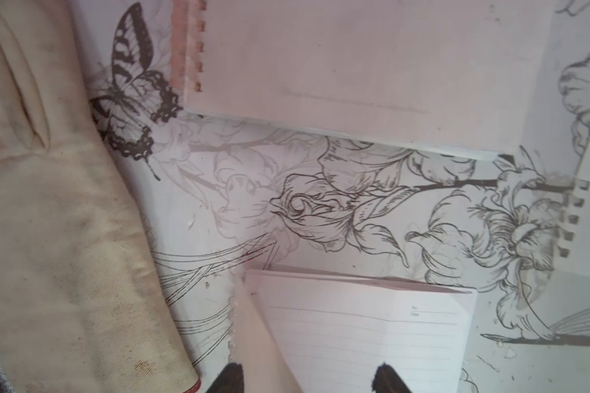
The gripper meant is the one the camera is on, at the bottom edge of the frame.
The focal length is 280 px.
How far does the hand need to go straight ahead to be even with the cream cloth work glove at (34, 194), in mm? 80
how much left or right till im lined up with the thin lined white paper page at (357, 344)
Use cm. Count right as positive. +3.1
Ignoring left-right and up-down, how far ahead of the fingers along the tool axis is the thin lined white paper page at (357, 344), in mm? 70
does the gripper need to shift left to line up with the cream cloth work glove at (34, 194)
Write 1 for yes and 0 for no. 1
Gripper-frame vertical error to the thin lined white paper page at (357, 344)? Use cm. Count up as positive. -6.4
